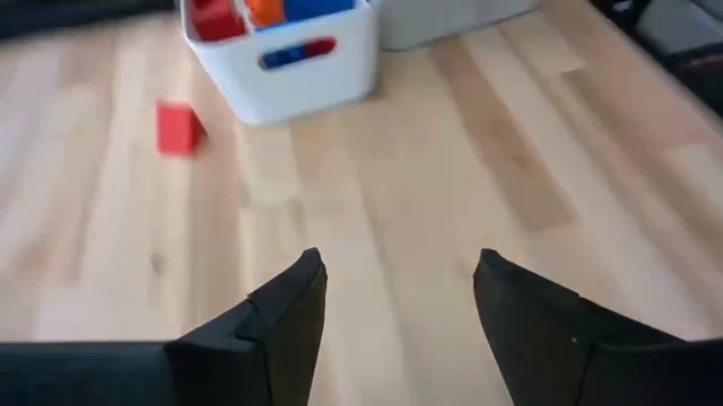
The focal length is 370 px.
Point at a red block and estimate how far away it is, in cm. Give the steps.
Location: (179, 129)
Endpoints: (181, 105), (181, 153)
Size in the image = 153 - 105 = 48 px
Actual size ≈ 3.8 cm
Distance = focal length × actual size / size in the image = 370 × 3.8 / 48 = 29.3 cm
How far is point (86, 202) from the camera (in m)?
0.273
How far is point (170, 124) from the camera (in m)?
0.285
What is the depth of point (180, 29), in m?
0.392
